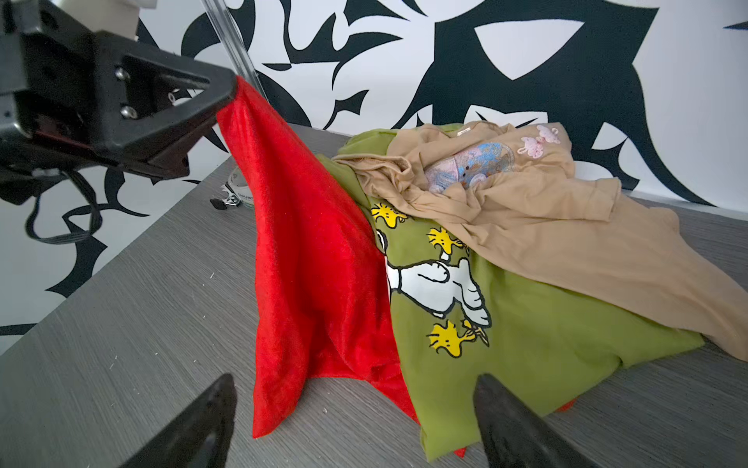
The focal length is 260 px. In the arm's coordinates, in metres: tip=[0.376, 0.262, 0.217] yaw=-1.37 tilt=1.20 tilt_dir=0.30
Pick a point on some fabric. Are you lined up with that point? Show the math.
Fabric: at (476, 319)
Spot straight below the gripper: (408, 445)
Error right in the image ≈ 0.077 m
Error up in the image ≈ 0.079 m
Image right, in the arm's axes = (cos(yaw), sin(yaw)) = (cos(-1.37), sin(-1.37)) = (0.199, -0.980)
Image up, in the arm's axes = (-sin(yaw), cos(yaw)) = (0.980, 0.199)
Move = error right * image right + error up * image up = 0.077 * (0.199, -0.980) + 0.079 * (0.980, 0.199) = (0.093, -0.060) m
Target = tip + move = (0.376, 0.262) + (0.093, -0.060) = (0.469, 0.202) m
Distance to move = sqrt(0.093^2 + (-0.060)^2) = 0.111 m
Lined up (within 0.02 m)? 0.111 >= 0.02, so no
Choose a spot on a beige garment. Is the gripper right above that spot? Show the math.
Beige garment: at (559, 228)
Spot straight below the gripper: (408, 445)
Error right in the image ≈ 0.186 m
Error up in the image ≈ 0.161 m
Image right, in the arm's axes = (cos(yaw), sin(yaw)) = (cos(-1.37), sin(-1.37)) = (0.199, -0.980)
Image up, in the arm's axes = (-sin(yaw), cos(yaw)) = (0.980, 0.199)
Move = error right * image right + error up * image up = 0.186 * (0.199, -0.980) + 0.161 * (0.980, 0.199) = (0.195, -0.150) m
Target = tip + move = (0.376, 0.262) + (0.195, -0.150) = (0.571, 0.112) m
Distance to move = sqrt(0.195^2 + (-0.150)^2) = 0.246 m
Lined up (within 0.02 m)? 0.246 >= 0.02, so no
